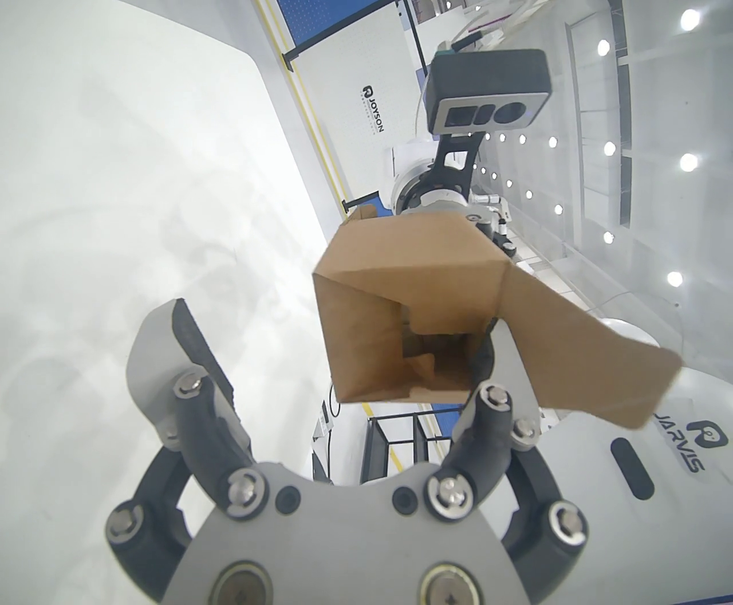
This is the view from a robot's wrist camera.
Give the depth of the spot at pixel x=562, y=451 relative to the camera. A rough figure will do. 13in
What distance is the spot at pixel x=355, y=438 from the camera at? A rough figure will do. 80in
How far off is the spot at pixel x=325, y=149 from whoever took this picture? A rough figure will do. 108in
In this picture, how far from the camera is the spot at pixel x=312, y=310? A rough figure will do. 21in
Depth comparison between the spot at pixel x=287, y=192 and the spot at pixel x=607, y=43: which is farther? the spot at pixel x=607, y=43
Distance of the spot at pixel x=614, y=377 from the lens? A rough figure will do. 4in
